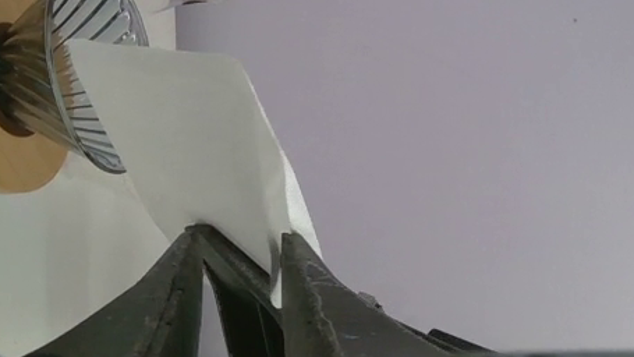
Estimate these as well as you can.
Operator: How far away is the dripper at (31, 71) from the hand's fingertips in centimetres?
Robot: 16.8
Operator: gripper pushed 1 centimetre where it points... still short of the coffee filter at (198, 137)?
Robot: Yes
Operator: What side-to-side motion aligns the claw with the coffee filter at (198, 137) in centimetres? Count right as positive.
Robot: -1.1
